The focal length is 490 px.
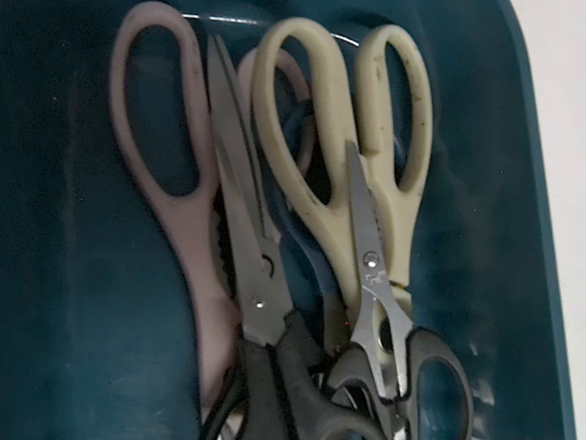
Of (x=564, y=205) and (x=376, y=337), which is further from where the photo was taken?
(x=564, y=205)

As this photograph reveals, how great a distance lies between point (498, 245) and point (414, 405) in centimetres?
6.3

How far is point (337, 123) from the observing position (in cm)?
17.6

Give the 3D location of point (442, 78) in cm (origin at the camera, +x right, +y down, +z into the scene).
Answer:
(6.2, -5.4, 19.6)

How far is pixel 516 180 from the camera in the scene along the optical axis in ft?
0.554

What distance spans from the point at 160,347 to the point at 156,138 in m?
0.068

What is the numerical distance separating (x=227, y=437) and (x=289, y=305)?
1.84 inches

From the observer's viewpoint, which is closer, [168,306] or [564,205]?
[168,306]

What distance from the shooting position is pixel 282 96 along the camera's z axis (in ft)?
0.651

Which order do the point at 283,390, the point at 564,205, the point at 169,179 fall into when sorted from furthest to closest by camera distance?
the point at 564,205 > the point at 169,179 > the point at 283,390

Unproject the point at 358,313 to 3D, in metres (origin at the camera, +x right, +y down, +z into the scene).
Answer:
(0.024, 0.031, 0.178)

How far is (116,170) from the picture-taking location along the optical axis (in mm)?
177

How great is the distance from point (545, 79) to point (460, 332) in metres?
0.151

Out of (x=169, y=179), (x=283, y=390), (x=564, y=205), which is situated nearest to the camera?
(x=283, y=390)

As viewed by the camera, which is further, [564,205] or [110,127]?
[564,205]

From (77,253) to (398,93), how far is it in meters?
0.137

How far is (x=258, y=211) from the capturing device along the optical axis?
180mm

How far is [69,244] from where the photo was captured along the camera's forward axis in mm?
170

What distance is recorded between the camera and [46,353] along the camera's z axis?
0.158 metres

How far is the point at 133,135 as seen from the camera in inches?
7.06

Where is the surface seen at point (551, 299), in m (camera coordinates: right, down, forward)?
(0.088, 0.025, 0.160)

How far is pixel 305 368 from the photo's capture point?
0.164m

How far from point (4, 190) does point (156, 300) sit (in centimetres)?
6.8
